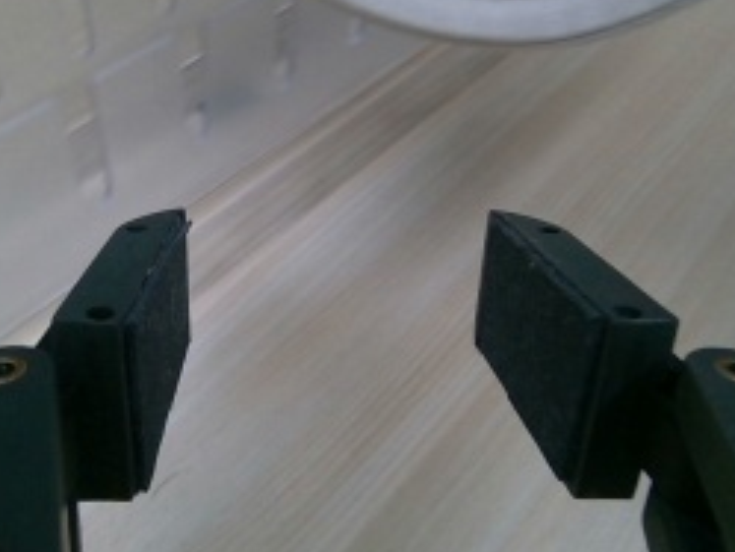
Q1. So is the point at (621, 394) further from the camera than 10 cm, would you say?
A1. No.

Q2. So is the rack at pixel (69, 116) further from the camera than 10 cm, would you say?
A2. Yes.

Q3. So is the point at (662, 51) further from the camera than 60 cm, would you say?
A3. No.

Q4. So is the point at (562, 202) further from the camera than 15 cm, would you say?
A4. Yes.

Q5. So is the point at (653, 222) further from the camera than 12 cm, would you say?
A5. Yes.

